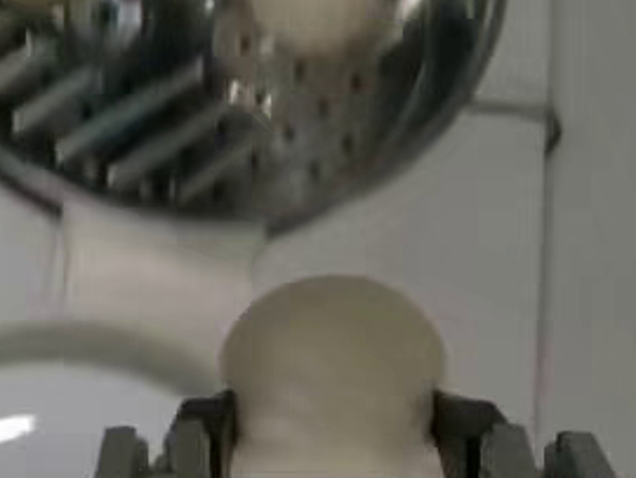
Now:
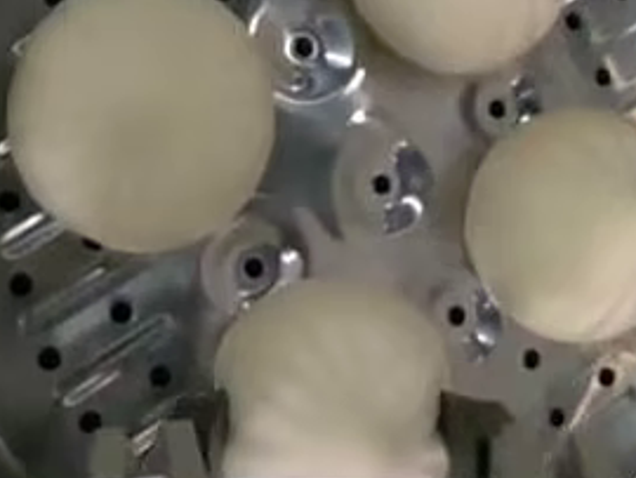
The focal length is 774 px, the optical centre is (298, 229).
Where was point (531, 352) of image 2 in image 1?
[295, 57]
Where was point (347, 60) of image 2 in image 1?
out of view
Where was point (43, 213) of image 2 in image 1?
out of view
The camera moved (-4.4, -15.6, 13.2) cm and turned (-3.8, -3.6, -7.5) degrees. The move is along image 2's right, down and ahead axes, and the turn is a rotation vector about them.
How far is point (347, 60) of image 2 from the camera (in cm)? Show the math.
In image 1: out of view, so can't triangulate
Estimated depth ≈ 24.9 cm
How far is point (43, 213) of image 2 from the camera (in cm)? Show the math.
In image 1: out of view, so can't triangulate
Estimated depth ≈ 22.9 cm
